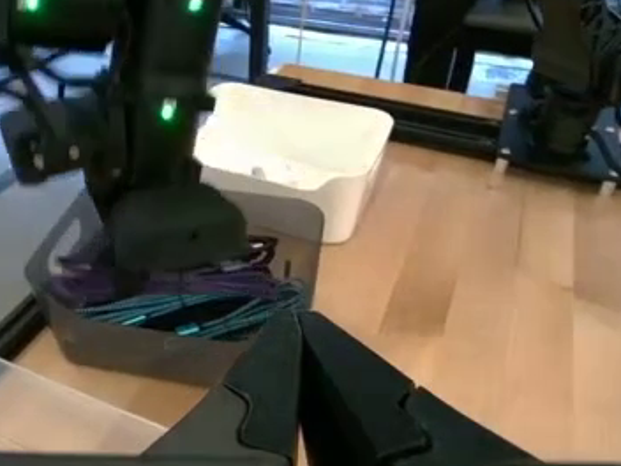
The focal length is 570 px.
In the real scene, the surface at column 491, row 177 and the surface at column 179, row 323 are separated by 41 cm, point to point.
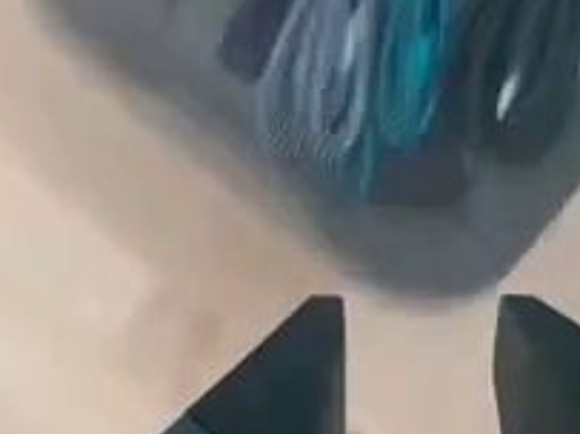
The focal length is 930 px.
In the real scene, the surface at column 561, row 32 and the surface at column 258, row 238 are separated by 12 cm, point to point.
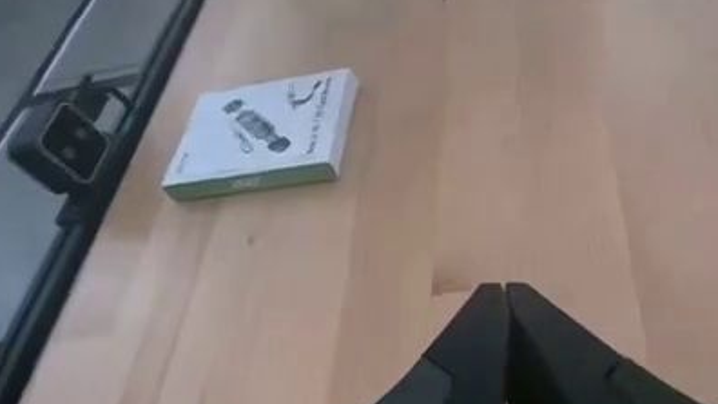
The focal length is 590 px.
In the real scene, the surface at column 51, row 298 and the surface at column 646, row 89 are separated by 37 cm, point to point.
